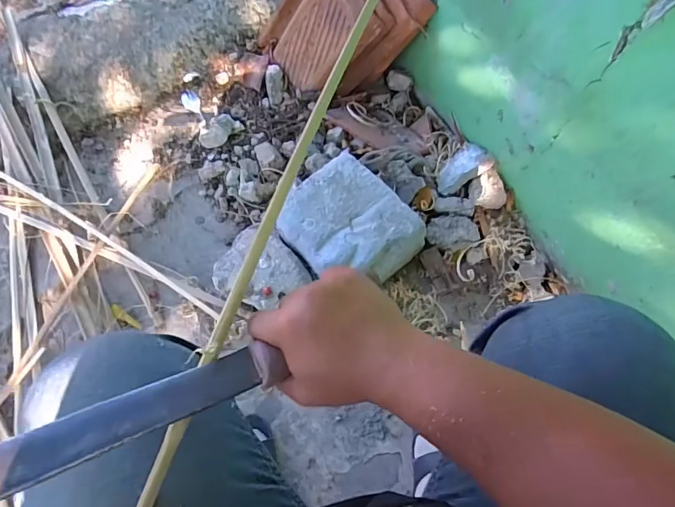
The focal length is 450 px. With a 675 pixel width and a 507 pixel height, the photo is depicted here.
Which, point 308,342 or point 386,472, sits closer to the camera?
point 308,342

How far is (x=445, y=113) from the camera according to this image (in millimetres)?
920

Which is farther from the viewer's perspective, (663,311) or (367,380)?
(663,311)

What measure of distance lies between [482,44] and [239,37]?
1.807 feet

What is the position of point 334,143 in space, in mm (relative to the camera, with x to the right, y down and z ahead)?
(-5, -229, 943)

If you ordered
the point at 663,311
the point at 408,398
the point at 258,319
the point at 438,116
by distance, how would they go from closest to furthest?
1. the point at 408,398
2. the point at 258,319
3. the point at 663,311
4. the point at 438,116

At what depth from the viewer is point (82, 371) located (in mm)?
358

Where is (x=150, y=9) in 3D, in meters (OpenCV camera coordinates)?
(-0.415, -0.541, 1.009)

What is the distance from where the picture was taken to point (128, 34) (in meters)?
0.98

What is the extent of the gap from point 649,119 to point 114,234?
0.86m

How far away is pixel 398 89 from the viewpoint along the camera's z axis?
986 mm

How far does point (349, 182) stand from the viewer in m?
0.82

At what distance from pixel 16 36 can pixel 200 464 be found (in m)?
1.01

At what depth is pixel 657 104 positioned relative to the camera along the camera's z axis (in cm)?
53.9

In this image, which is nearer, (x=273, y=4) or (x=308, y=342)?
(x=308, y=342)

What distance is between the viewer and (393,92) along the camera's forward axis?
3.247 ft

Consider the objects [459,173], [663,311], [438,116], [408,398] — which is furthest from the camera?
[438,116]

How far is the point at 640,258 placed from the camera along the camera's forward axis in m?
0.64

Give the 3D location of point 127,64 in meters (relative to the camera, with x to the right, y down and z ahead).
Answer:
(-0.446, -0.401, 0.964)

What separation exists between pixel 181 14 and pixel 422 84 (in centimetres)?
55.8

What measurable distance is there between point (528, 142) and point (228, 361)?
635 millimetres

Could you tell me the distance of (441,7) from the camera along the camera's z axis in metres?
0.81

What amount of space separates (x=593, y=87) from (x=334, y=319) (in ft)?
1.71
